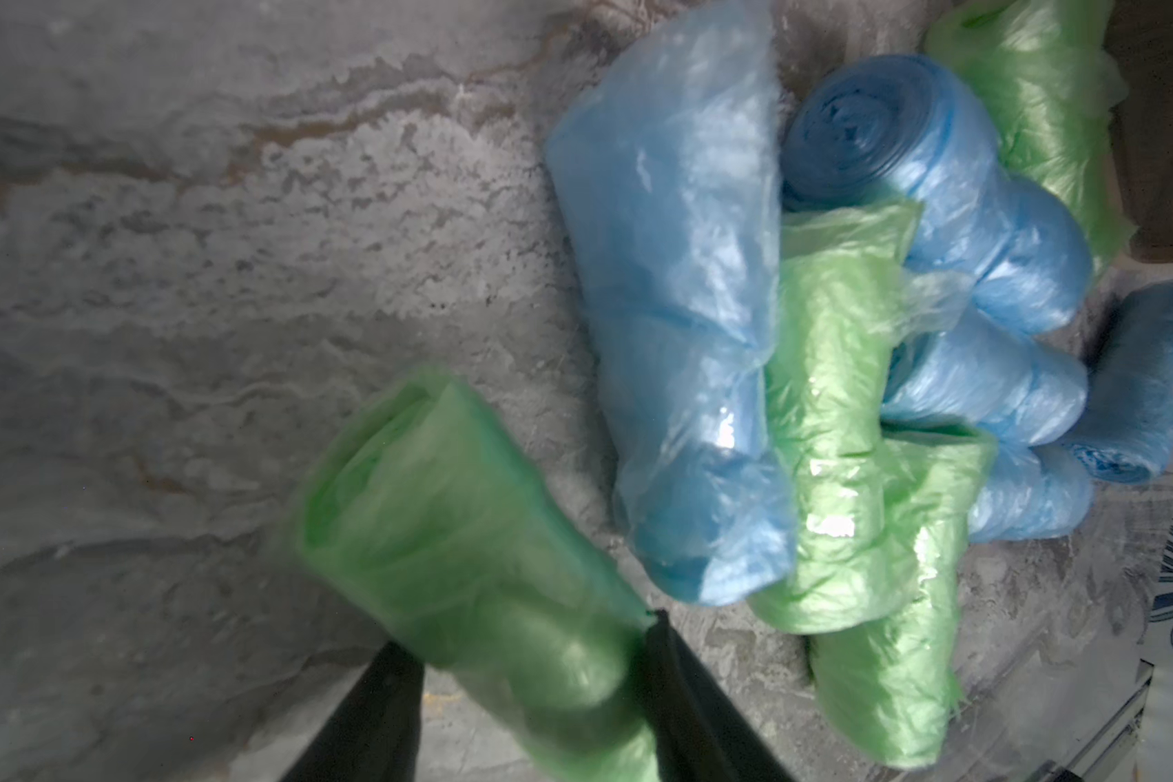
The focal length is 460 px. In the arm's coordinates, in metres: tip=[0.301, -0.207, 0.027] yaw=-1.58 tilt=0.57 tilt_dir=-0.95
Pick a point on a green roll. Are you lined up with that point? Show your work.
Green roll: pixel (888, 687)
Spot straight below the gripper: (536, 652)
Error right in the image ≈ 0.117 m
Error up in the image ≈ -0.043 m
Image right, in the arm's axes = (cos(yaw), sin(yaw)) = (cos(-1.58), sin(-1.58)) = (-0.009, -1.000)
Image up, in the arm's axes = (-sin(yaw), cos(yaw)) = (1.000, -0.009)
Move = error right × image right + error up × image up = 0.117 × (-0.009, -1.000) + (-0.043) × (1.000, -0.009) = (-0.044, -0.117) m
Goal = tip + move = (0.301, -0.207) + (-0.044, -0.117) = (0.257, -0.324) m
Length of the move = √((-0.044)² + (-0.117)²) = 0.125 m
Lined up (within 0.02 m)? 0.125 ≥ 0.02, so no
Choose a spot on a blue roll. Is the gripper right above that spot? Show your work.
Blue roll: pixel (663, 142)
Spot straight below the gripper: (536, 652)
Error right in the image ≈ 0.017 m
Error up in the image ≈ 0.091 m
Image right, in the arm's axes = (cos(yaw), sin(yaw)) = (cos(-1.58), sin(-1.58)) = (-0.009, -1.000)
Image up, in the arm's axes = (-sin(yaw), cos(yaw)) = (1.000, -0.009)
Move = error right × image right + error up × image up = 0.017 × (-0.009, -1.000) + 0.091 × (1.000, -0.009) = (0.091, -0.018) m
Goal = tip + move = (0.301, -0.207) + (0.091, -0.018) = (0.392, -0.225) m
Length of the move = √(0.091² + (-0.018)²) = 0.093 m
Lined up (within 0.02 m)? 0.093 ≥ 0.02, so no
